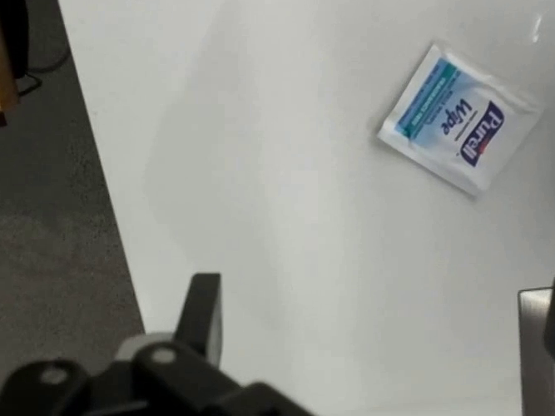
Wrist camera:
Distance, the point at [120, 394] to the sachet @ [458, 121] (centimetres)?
22 cm
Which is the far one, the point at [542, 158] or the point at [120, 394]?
The point at [542, 158]
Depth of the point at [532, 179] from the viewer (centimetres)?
29 cm
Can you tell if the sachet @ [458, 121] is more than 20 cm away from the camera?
Yes
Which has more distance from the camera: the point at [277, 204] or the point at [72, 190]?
The point at [72, 190]
